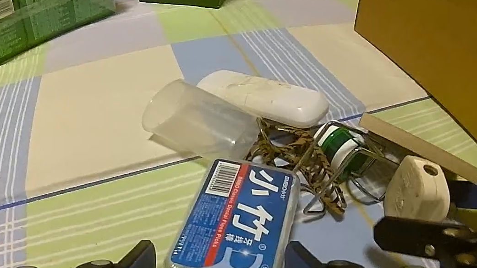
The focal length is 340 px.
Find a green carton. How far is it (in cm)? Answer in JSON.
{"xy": [15, 3], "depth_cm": 30.9}
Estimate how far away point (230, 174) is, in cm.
19.6
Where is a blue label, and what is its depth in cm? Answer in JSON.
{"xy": [231, 231], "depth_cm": 16.9}
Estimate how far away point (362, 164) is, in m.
0.222
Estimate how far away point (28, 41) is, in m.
0.352
